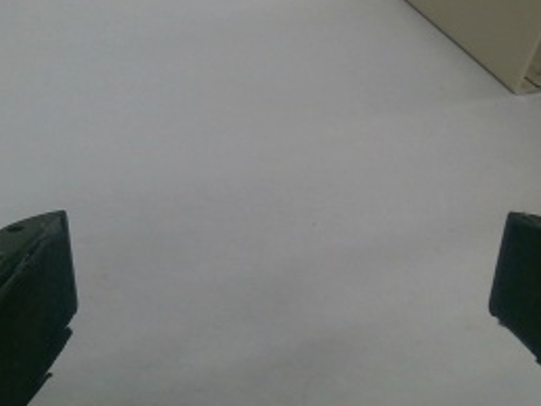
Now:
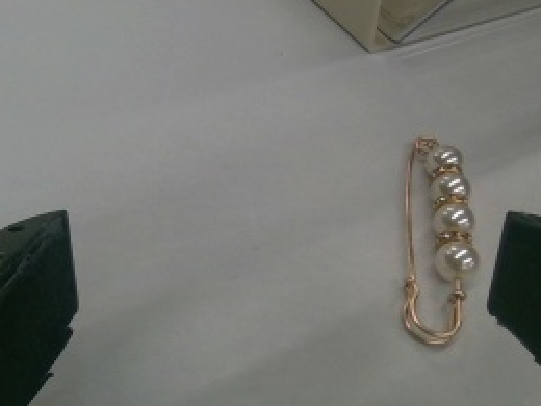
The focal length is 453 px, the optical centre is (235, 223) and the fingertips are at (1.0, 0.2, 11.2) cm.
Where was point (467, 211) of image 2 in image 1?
out of view
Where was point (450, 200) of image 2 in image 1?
out of view
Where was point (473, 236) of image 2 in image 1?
out of view
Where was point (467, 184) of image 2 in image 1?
out of view
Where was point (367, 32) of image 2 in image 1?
[515, 77]
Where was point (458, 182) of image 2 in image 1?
out of view
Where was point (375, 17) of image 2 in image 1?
[526, 65]
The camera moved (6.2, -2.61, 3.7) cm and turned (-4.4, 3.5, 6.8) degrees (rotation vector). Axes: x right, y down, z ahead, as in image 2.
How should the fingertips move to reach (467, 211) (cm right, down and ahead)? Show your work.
Same point in image 1: out of view, so can't triangulate
Estimated depth ≈ 13.6 cm
Right of the camera = (x - centre x) · depth / focal length = (467 - 235) · 13.6 / 453 = 7.0 cm
Down from the camera = (y - centre y) · depth / focal length = (211 - 223) · 13.6 / 453 = -0.4 cm
From the fingertips = (right, down, depth) - fingertips = (7.0, -0.4, 13.6) - (1.0, 0.2, 11.2) = (6.0, -0.6, 2.4) cm
Would the fingertips close on that exact spot? no
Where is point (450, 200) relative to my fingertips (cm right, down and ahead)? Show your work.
Same point in image 1: out of view, so can't triangulate
Estimated depth ≈ 14.2 cm
Right of the camera = (x - centre x) · depth / focal length = (450 - 235) · 14.2 / 453 = 6.7 cm
Down from the camera = (y - centre y) · depth / focal length = (200 - 223) · 14.2 / 453 = -0.7 cm
From the fingertips = (right, down, depth) - fingertips = (6.7, -0.7, 14.2) - (1.0, 0.2, 11.2) = (5.7, -0.9, 3.0) cm
Would the fingertips close on that exact spot? no
